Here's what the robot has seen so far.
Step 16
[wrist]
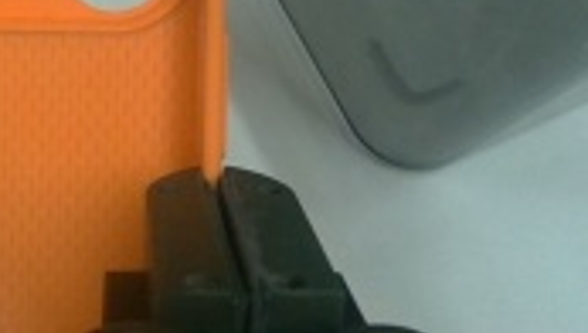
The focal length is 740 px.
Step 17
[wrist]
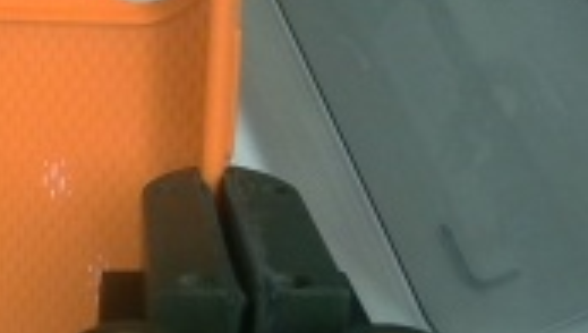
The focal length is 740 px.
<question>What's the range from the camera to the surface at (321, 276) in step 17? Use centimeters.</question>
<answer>Maybe 7.4 cm.</answer>
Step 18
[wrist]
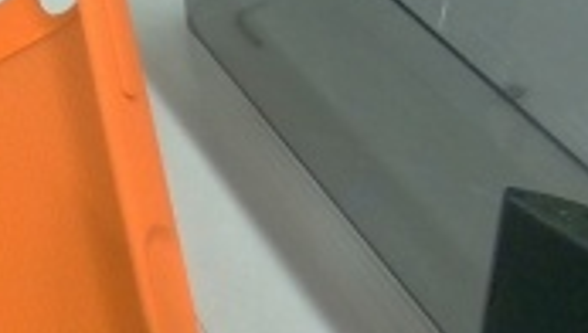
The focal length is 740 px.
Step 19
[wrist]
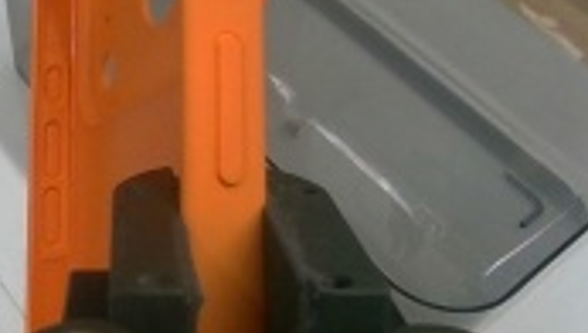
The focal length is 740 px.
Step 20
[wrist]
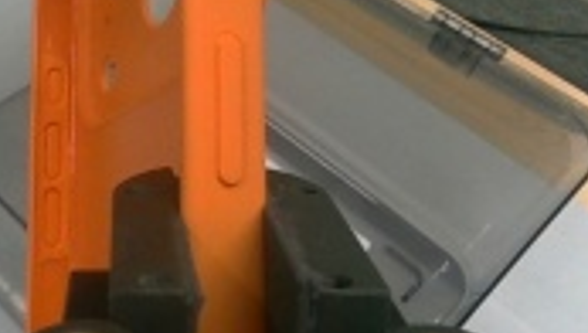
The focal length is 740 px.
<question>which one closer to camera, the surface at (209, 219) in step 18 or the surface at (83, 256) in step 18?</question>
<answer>Should be the surface at (83, 256) in step 18.</answer>
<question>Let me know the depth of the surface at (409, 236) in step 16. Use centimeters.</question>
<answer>The depth is 20.9 cm.</answer>
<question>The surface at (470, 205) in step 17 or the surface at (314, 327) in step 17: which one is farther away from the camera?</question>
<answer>That's the surface at (470, 205) in step 17.</answer>
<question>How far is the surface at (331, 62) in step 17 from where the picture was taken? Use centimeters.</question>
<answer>It's roughly 22.9 cm from the lens.</answer>
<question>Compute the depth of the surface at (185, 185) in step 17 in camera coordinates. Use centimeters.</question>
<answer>That's 9.1 cm.</answer>
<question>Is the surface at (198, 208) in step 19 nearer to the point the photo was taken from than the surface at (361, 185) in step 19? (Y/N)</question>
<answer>Y</answer>
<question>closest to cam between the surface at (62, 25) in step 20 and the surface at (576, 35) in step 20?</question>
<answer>The surface at (62, 25) in step 20 is in front.</answer>
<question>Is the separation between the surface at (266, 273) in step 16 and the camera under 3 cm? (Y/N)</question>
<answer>N</answer>
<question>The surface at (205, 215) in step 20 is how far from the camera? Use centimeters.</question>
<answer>Around 9.1 cm.</answer>
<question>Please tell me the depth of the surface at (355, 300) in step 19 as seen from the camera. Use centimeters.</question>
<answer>Roughly 7.4 cm.</answer>
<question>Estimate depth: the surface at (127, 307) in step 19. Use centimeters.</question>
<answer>About 7.1 cm.</answer>
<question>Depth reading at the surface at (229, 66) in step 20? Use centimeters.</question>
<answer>9.7 cm, roughly.</answer>
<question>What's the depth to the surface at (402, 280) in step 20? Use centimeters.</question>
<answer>Looks like 33.9 cm.</answer>
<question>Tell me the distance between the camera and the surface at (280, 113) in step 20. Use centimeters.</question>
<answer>It's 38.5 cm away.</answer>
